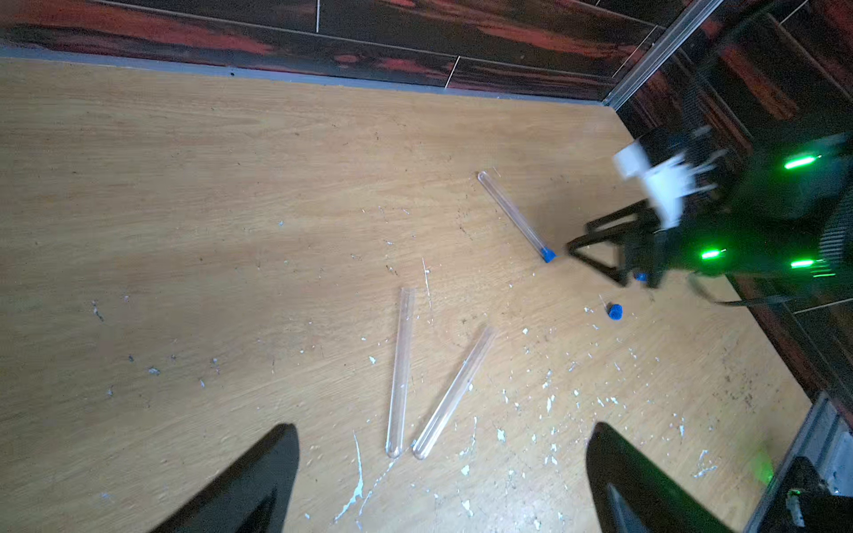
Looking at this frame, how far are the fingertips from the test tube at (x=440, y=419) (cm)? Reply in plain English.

It's 21.3 cm.

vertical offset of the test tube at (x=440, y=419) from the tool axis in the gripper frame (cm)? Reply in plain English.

Move the gripper 16.4 cm down.

